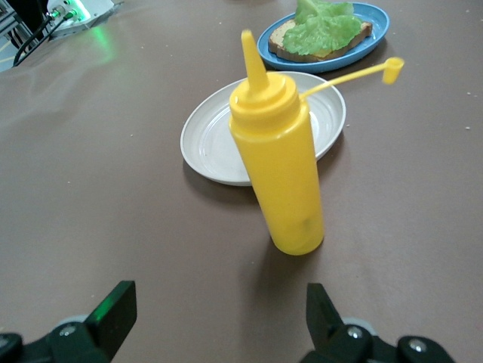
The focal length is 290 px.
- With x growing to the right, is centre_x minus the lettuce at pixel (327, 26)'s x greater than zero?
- No
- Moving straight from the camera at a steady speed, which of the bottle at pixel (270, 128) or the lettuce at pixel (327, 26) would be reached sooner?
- The bottle
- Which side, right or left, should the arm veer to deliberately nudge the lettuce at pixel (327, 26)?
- Right
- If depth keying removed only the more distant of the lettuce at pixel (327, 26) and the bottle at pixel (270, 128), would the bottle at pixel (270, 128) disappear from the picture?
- No
